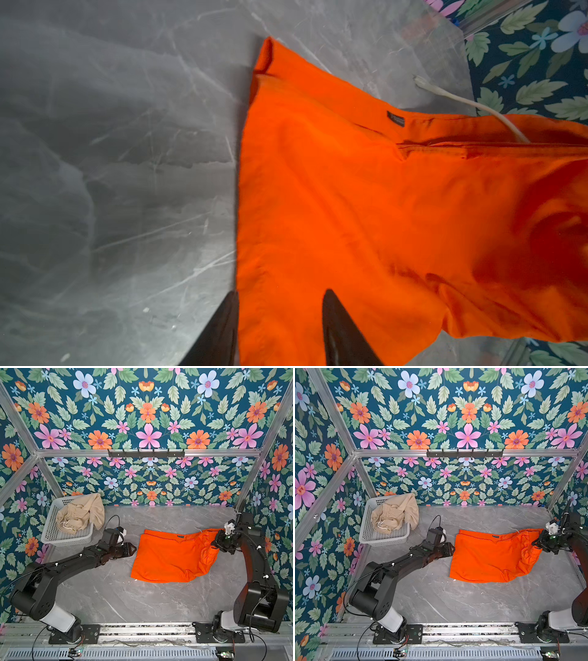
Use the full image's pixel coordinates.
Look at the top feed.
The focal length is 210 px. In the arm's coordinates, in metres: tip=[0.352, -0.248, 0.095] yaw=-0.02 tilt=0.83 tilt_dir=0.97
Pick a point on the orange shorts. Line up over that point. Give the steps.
Orange shorts: pixel (366, 222)
Spot straight below the gripper: (227, 273)
Offset right in the picture ≈ 0.155 m
Offset up in the picture ≈ 0.038 m
Picture right, in the arm's axes = (cos(yaw), sin(yaw)) = (cos(-0.02), sin(-0.02)) = (1.000, -0.020)
Picture up, in the arm's axes = (-sin(yaw), cos(yaw)) = (0.020, 1.000)
Move = offset right * picture right + offset up * picture up = 0.155 * (1.000, -0.020) + 0.038 * (0.020, 1.000) = (0.156, 0.035) m
Target = tip + move = (0.352, -0.248) + (0.156, 0.035) = (0.508, -0.213) m
Length of the move = sqrt(0.156^2 + 0.035^2) = 0.160 m
Lined up to begin with (within 0.02 m)? 0.160 >= 0.02, so no
